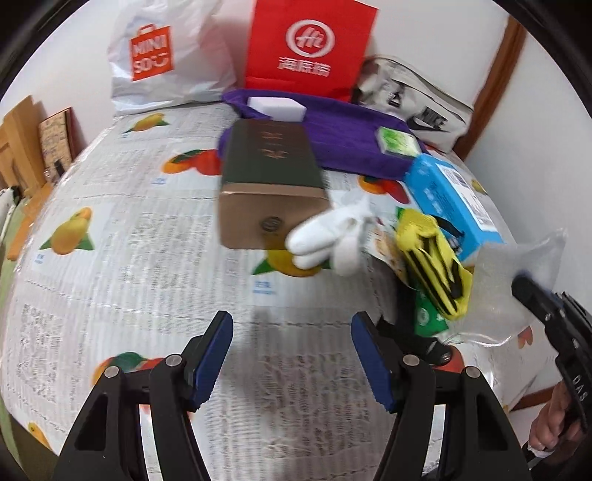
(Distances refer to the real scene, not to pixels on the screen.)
1. How far is it from pixel (128, 116) over to pixel (392, 111)?
~55 cm
2. Camera distance of pixel (361, 231)?
~15 cm
3. I need to know: is pixel (308, 356) nearer the camera than pixel (128, 116) is? True or false?
true
